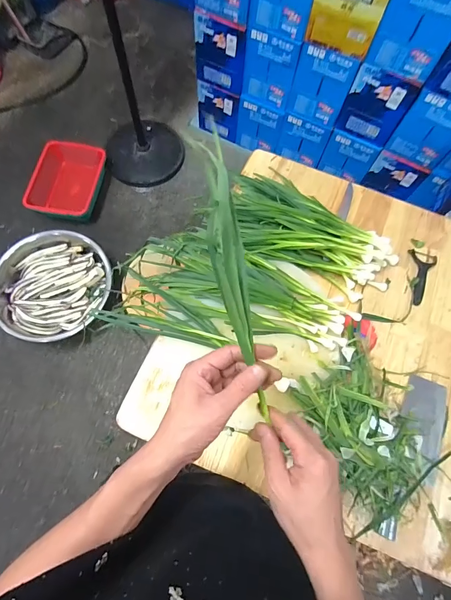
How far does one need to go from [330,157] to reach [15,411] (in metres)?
1.776

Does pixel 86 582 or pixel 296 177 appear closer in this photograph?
pixel 86 582

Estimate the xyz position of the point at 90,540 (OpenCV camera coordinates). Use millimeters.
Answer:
(-124, 222, 306)

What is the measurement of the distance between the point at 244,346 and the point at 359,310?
512 millimetres

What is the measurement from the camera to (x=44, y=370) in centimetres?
138.0

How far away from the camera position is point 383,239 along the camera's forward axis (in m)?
0.740

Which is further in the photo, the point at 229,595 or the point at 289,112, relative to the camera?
the point at 289,112

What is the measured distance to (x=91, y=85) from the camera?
200.7cm

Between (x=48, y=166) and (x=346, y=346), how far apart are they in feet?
5.222

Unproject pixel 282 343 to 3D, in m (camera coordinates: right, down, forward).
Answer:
(0.119, 0.090, 0.691)

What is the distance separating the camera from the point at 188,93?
1964 millimetres

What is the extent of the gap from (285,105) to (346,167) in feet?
1.333

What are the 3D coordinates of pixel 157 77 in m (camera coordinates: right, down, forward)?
(-0.417, -1.359, 2.020)

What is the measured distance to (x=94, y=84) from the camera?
2022 mm

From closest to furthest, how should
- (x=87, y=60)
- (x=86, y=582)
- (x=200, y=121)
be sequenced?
(x=86, y=582) → (x=200, y=121) → (x=87, y=60)

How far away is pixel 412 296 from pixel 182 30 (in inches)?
84.78

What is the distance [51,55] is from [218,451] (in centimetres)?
236.2

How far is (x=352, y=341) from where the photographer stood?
70.7 centimetres

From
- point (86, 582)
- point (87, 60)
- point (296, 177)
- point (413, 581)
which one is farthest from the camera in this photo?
point (87, 60)

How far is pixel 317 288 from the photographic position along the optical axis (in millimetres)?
740

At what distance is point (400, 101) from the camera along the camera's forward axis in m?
1.234

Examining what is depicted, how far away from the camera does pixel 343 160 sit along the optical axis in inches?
61.36

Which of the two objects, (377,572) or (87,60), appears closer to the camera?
(377,572)
